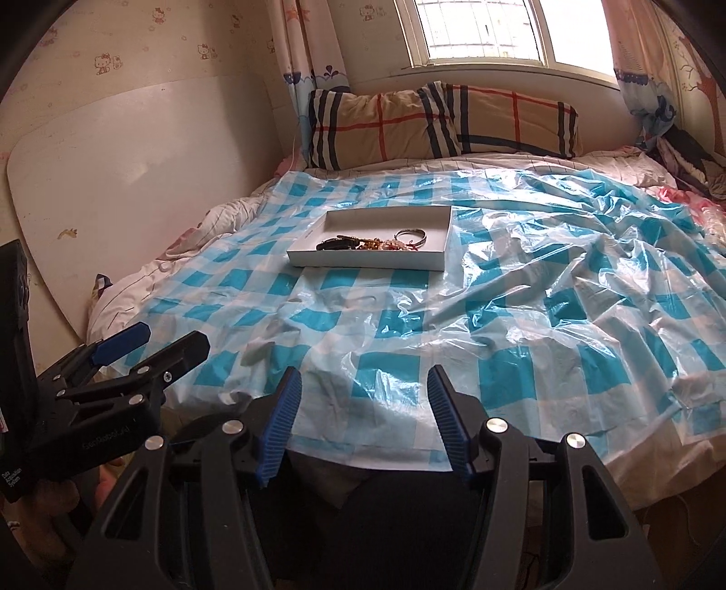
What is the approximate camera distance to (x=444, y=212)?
529 millimetres

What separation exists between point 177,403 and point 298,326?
19.2 cm

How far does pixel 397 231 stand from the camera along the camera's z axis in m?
0.548

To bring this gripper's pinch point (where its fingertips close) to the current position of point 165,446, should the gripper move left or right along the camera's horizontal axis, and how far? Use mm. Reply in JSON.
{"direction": "left", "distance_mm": 62}

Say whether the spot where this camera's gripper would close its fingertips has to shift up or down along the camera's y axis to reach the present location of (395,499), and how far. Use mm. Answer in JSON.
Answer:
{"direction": "down", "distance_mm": 103}

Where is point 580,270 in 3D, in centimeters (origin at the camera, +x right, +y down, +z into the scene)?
(30.4, -4.8, 30.5)

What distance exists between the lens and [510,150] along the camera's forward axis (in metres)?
0.872

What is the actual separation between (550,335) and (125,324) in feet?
2.390

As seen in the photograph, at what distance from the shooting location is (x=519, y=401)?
197mm

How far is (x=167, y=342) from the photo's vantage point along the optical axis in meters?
0.357

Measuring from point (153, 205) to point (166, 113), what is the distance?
0.369m

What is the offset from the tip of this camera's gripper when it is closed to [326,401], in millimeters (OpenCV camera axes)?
(-34, 47, 100)

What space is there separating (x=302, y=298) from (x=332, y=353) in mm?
169

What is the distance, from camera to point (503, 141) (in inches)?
34.11

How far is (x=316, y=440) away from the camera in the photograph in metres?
0.209

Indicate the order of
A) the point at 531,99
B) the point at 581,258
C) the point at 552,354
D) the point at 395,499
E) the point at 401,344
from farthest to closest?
the point at 531,99, the point at 581,258, the point at 401,344, the point at 552,354, the point at 395,499

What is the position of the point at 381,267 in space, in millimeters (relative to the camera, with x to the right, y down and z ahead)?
(27, -61, 458)

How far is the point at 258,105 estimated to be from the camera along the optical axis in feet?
3.584

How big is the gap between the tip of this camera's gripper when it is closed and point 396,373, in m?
0.122

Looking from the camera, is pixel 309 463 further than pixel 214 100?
No

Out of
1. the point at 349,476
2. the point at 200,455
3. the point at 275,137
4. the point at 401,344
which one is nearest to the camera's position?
the point at 200,455

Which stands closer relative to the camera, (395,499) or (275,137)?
(395,499)

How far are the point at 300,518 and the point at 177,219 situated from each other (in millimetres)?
995

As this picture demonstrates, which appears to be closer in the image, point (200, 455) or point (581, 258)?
point (200, 455)

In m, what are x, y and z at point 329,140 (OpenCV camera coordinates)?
(-0.149, -0.693, 1.032)

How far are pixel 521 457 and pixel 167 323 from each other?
498 millimetres

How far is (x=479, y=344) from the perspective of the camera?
267mm
